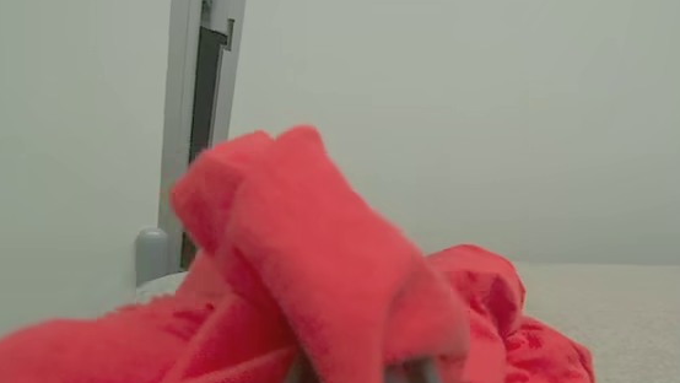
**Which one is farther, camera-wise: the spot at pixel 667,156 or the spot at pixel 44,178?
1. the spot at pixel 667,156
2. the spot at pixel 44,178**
1

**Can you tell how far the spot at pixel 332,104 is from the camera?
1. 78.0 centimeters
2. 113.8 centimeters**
1

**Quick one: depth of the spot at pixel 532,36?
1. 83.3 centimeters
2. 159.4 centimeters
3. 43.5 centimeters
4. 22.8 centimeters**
1

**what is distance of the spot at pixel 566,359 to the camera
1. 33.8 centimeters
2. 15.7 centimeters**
1

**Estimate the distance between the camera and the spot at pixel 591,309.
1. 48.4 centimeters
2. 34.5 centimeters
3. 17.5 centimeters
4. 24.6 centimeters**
1

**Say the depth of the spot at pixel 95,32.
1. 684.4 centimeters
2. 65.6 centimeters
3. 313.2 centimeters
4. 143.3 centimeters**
2

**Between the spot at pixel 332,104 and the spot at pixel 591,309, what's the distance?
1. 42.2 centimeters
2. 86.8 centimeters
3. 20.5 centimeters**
1

